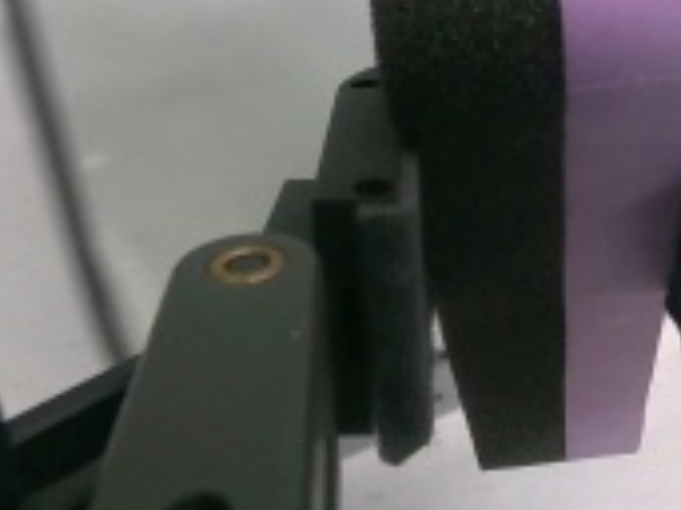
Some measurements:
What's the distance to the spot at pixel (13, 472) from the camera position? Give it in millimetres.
71 millimetres

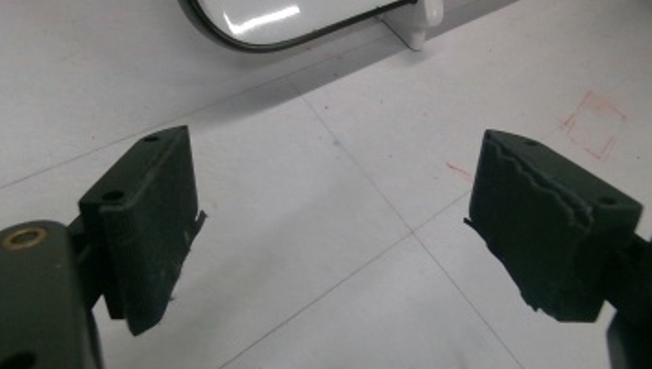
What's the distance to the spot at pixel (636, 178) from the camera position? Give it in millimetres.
208 millimetres

